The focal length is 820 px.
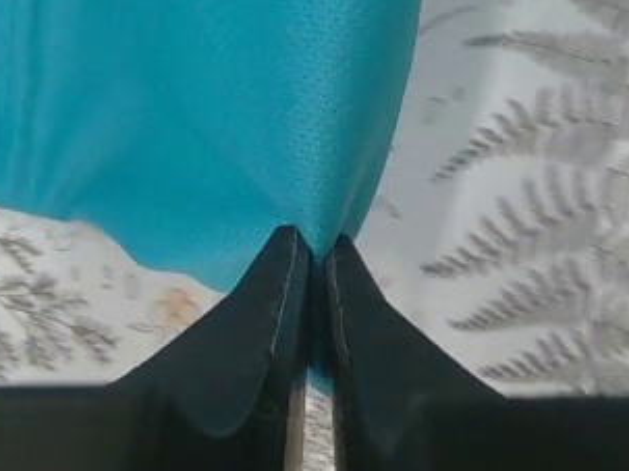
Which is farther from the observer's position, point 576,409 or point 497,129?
point 497,129

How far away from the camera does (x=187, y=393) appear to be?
0.258ft

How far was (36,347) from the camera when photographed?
0.972 ft

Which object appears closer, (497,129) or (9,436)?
(9,436)

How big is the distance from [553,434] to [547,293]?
22.8 centimetres

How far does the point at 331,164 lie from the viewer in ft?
0.456

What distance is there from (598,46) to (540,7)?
0.021m

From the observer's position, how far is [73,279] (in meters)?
0.287

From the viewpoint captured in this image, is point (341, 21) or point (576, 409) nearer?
point (576, 409)

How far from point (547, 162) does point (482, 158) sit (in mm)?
19

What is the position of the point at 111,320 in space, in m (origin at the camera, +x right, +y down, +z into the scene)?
(-0.071, 0.029, 0.288)

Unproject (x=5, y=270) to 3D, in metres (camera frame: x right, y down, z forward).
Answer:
(-0.110, 0.012, 0.293)

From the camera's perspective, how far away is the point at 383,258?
261 mm

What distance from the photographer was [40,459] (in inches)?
1.30

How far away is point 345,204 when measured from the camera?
0.463 ft

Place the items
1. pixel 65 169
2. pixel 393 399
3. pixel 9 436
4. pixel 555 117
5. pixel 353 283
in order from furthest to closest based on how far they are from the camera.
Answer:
pixel 65 169 > pixel 555 117 > pixel 353 283 > pixel 393 399 > pixel 9 436

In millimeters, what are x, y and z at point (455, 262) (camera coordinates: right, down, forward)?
(44, 8, 257)

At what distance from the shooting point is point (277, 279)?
11.7cm

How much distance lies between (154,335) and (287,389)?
8.22 inches

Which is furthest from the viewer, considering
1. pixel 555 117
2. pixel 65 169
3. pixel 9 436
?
pixel 65 169

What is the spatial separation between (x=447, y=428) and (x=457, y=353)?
235 mm

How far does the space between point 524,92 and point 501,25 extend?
21mm

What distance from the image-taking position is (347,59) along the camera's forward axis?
13.5cm
